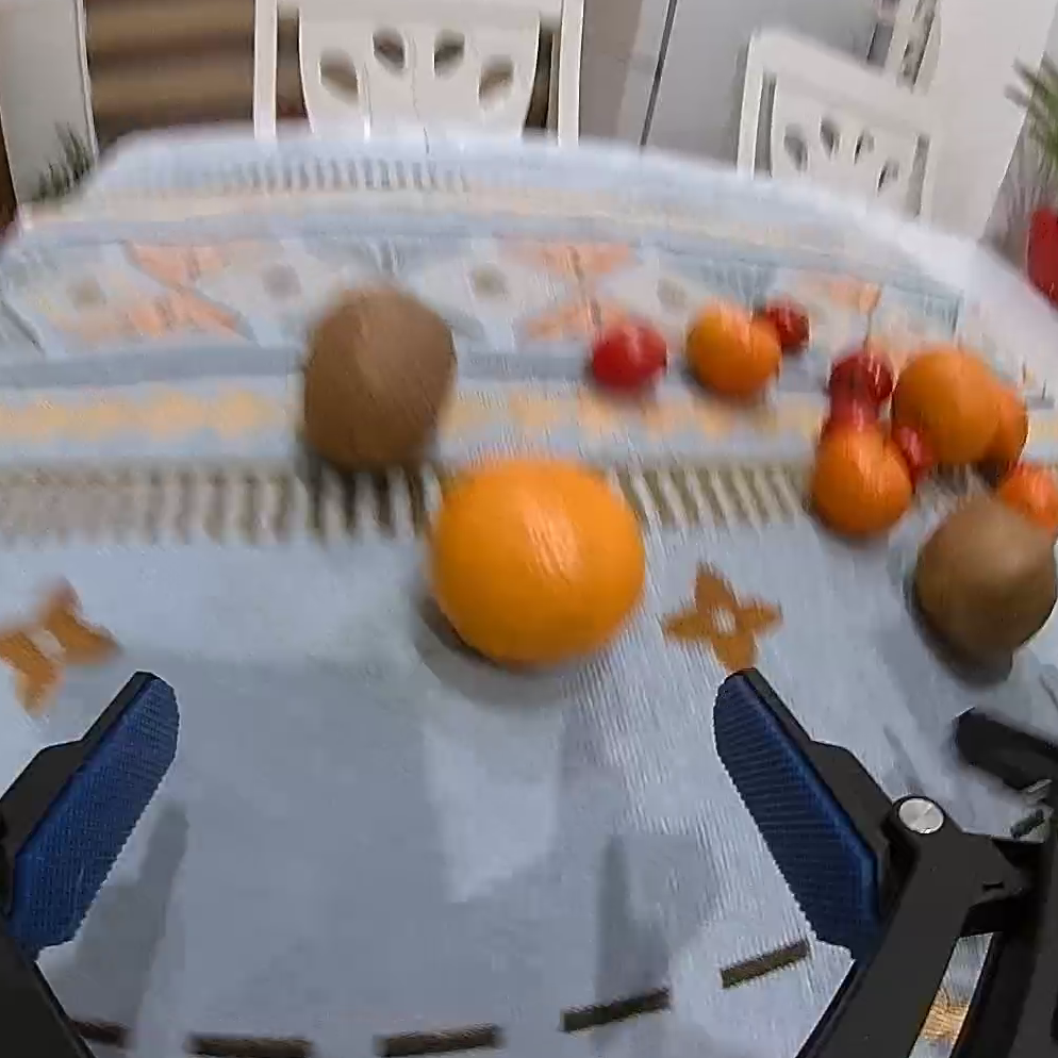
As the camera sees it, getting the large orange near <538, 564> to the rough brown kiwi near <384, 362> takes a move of 3.8 cm left, 5.4 cm up and 4.2 cm forward.
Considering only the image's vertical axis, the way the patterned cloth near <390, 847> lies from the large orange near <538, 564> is down.
